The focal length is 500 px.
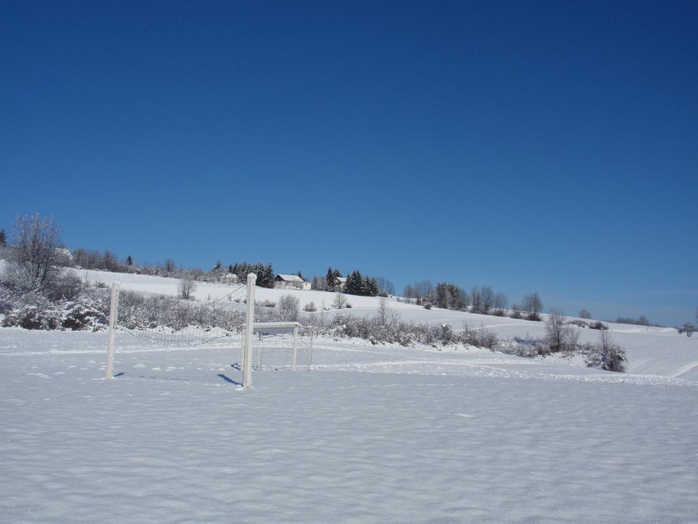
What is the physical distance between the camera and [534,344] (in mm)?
46250

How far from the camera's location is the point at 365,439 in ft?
21.4

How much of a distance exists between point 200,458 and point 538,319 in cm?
7633

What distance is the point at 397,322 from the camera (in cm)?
4975

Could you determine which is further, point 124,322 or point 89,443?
point 124,322

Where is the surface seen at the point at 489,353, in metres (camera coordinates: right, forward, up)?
(10.56, 37.41, -6.88)

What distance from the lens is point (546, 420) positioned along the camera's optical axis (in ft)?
27.5

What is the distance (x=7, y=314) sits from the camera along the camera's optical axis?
2717cm

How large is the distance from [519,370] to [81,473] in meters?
23.8

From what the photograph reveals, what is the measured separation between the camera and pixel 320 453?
18.8 ft

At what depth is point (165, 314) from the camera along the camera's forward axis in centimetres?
3684

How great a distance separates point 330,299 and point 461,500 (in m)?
67.6

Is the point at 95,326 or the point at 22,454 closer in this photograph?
the point at 22,454

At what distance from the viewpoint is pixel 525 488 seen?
4715 millimetres

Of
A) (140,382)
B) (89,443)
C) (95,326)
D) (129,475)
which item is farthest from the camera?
(95,326)

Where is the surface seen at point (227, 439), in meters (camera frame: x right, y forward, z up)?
(-1.53, 6.27, -2.22)

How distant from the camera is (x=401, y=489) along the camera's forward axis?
457cm

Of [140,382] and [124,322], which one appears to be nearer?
[140,382]

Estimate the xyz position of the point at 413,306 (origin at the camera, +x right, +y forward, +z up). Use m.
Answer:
(10.03, 77.62, -6.95)

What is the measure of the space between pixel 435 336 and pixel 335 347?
13.3 metres

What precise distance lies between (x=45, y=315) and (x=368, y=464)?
94.5 feet

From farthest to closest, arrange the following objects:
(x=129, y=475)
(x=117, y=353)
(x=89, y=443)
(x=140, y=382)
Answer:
(x=117, y=353) > (x=140, y=382) > (x=89, y=443) > (x=129, y=475)

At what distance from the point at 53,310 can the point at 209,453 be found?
28197 millimetres
